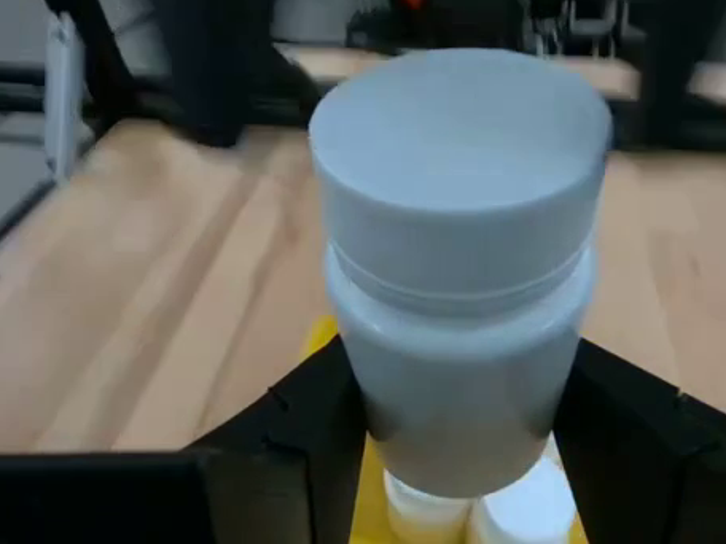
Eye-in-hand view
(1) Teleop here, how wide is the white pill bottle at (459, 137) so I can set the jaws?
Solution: Approx. 3.6 centimetres
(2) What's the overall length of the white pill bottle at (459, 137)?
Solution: Approx. 7.4 centimetres
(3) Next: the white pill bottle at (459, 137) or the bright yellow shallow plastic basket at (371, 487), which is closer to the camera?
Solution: The white pill bottle
